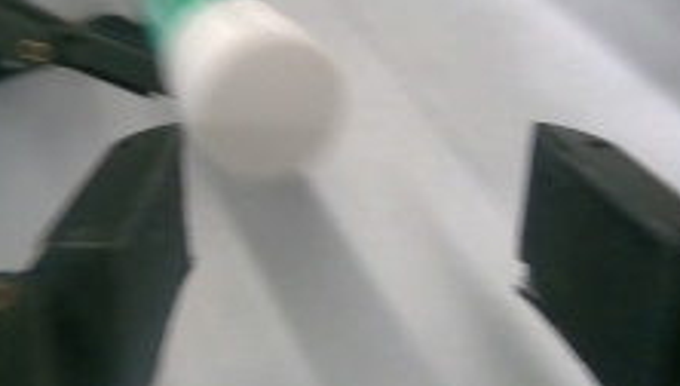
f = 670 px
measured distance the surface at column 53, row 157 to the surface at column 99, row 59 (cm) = 10.8
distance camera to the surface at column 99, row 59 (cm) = 15.2
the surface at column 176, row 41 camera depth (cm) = 12.9
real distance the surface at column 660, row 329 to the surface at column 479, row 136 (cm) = 11.9
